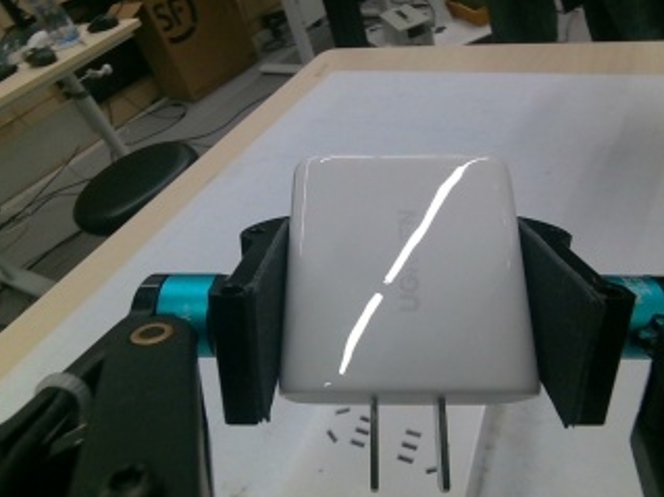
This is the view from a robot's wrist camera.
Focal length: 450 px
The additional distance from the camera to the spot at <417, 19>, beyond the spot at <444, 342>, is 1906 mm.
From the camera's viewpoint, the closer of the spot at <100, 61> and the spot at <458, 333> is the spot at <458, 333>.
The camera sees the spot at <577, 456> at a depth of 216 mm.
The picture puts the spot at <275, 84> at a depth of 2400 mm.
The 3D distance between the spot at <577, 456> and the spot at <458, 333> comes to 184 mm.
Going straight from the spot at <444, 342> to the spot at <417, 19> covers 2204 mm.
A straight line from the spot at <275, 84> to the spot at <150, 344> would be 2506 mm long.
